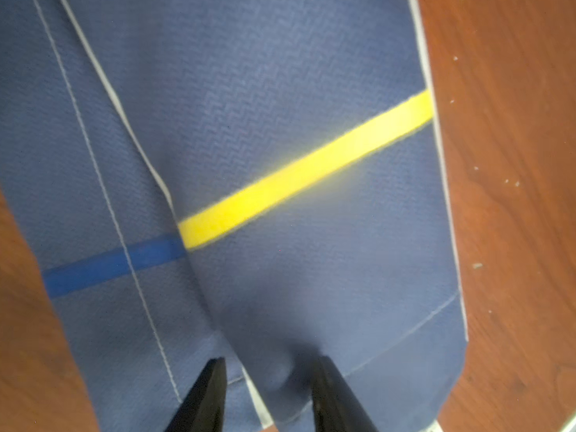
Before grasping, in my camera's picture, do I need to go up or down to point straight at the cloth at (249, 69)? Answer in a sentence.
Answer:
Shift up, then it points at the cloth at (249, 69).
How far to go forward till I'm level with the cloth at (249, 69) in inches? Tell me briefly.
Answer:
Close to 0.5 in.
